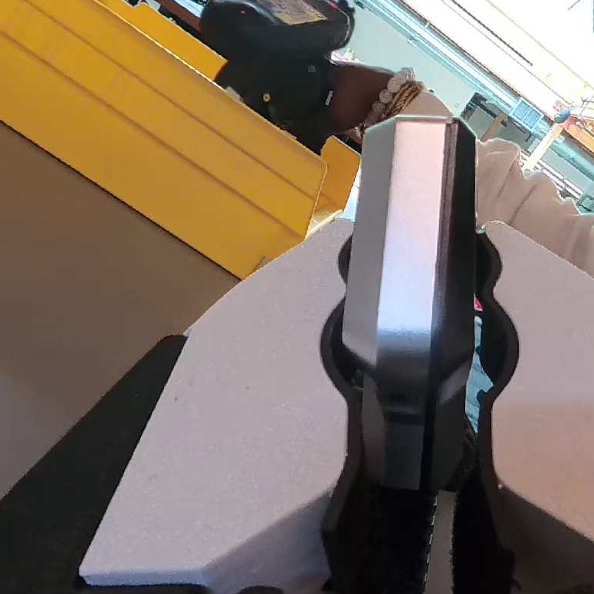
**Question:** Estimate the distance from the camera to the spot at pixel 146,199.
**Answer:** approx. 432 mm

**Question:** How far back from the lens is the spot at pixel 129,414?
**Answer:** approx. 87 mm

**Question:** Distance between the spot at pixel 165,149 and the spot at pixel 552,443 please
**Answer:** approx. 379 mm

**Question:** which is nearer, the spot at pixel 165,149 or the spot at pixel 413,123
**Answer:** the spot at pixel 413,123

